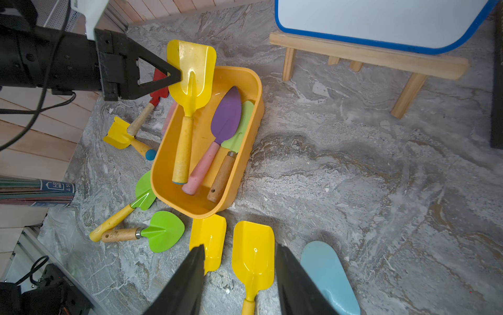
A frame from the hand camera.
Projected onto the approach axis, the distance from the fingertips to the yellow shovel at 185,137 comes to 0.20 meters.
The remaining forward travel before the fingers are even with the purple shovel at 227,114 is 0.29 meters.
The distance separating the storage box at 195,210 from the fingertips is 0.20 meters.
